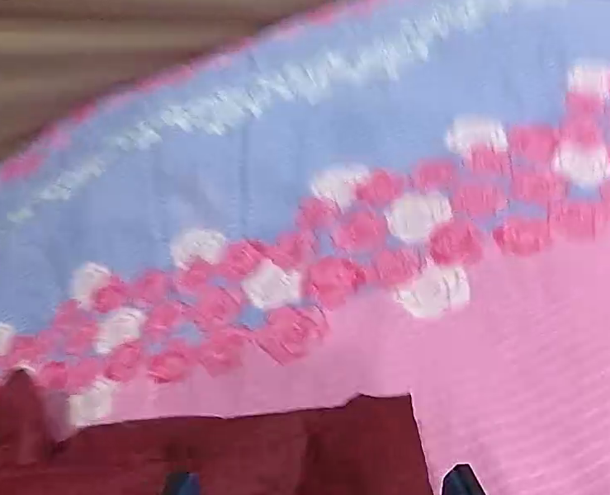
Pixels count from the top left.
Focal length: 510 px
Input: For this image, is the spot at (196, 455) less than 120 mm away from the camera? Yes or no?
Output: no
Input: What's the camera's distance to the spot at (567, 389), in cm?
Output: 17.3 cm
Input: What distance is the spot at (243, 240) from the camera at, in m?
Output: 0.319 m
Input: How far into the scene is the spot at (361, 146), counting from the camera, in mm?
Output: 338 mm
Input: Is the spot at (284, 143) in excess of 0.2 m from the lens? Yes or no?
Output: yes
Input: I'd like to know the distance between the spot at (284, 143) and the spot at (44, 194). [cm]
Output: 23.9 cm
